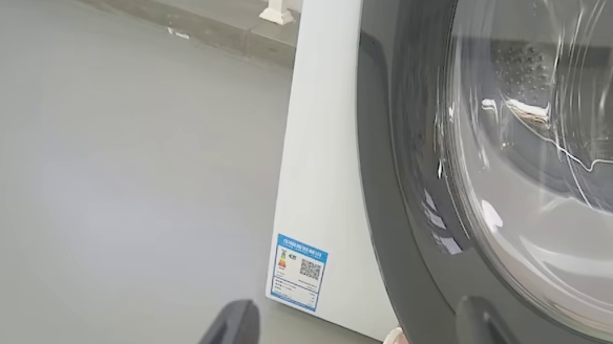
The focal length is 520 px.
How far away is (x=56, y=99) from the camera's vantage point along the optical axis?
1105 millimetres

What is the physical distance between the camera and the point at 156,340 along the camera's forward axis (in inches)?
25.33

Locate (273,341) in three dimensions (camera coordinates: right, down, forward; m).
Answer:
(-0.043, 0.225, 0.662)

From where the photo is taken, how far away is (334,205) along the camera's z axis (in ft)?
1.917

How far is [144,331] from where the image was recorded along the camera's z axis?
65.2 centimetres

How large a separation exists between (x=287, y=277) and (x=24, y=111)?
688 mm

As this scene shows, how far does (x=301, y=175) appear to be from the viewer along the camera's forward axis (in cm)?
58.3

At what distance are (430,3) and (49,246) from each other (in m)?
0.629

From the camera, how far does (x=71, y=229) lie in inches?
31.27

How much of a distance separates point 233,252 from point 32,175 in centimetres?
37.3

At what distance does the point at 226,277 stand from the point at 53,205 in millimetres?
308

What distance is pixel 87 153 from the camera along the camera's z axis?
95.9 centimetres

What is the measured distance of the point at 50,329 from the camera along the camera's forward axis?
2.096 ft

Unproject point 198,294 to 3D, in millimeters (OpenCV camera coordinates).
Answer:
(-149, 172, 716)

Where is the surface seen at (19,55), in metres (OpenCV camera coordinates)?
(-0.648, -0.262, 1.246)

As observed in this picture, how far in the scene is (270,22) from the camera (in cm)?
134.9

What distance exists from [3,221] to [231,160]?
0.382 m
